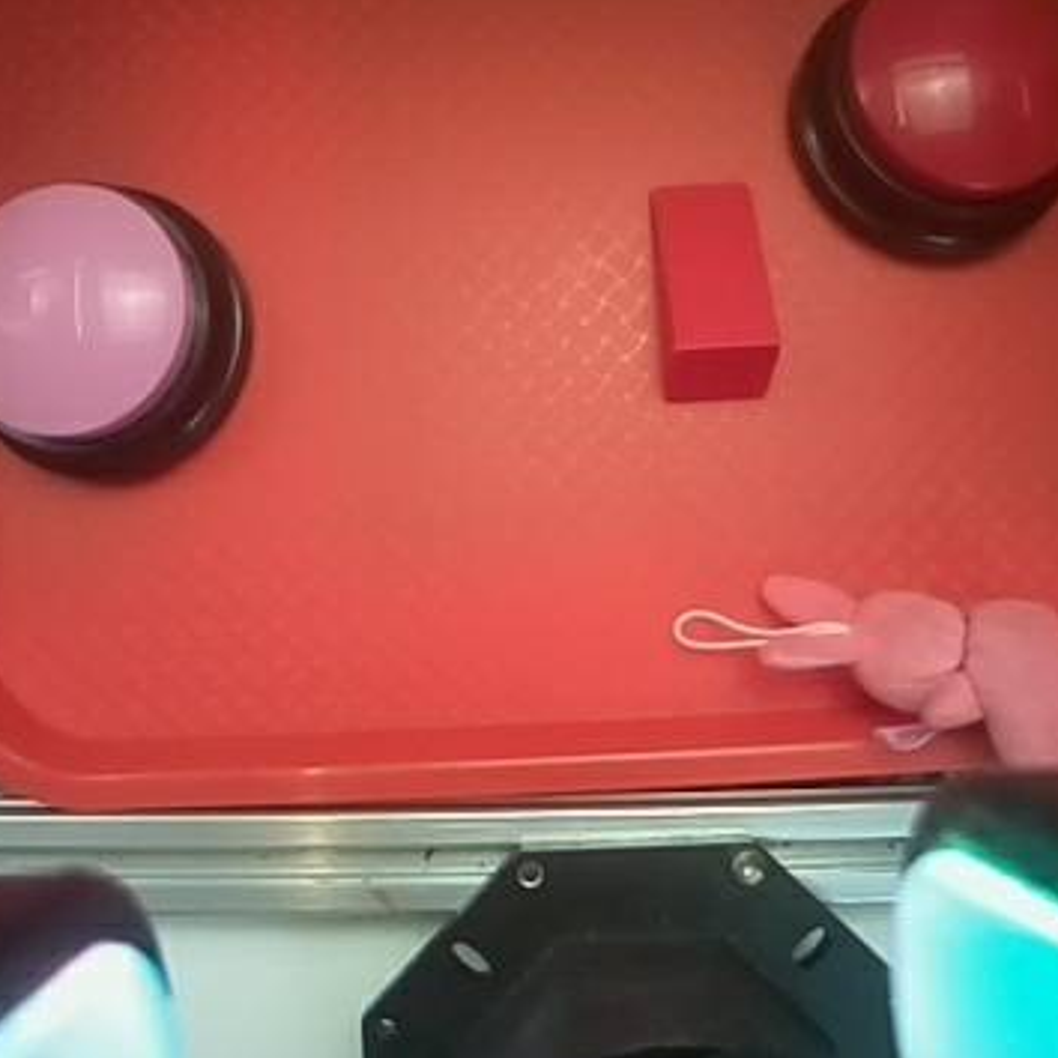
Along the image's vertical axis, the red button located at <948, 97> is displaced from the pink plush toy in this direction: up.
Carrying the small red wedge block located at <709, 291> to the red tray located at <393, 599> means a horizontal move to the left in the frame.
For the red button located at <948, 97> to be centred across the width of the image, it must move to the left.
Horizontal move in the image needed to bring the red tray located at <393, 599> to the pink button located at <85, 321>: left.
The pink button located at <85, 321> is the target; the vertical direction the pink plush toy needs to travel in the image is up.
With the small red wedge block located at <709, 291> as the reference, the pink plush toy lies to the right in the picture.
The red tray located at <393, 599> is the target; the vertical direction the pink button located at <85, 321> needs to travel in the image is down.
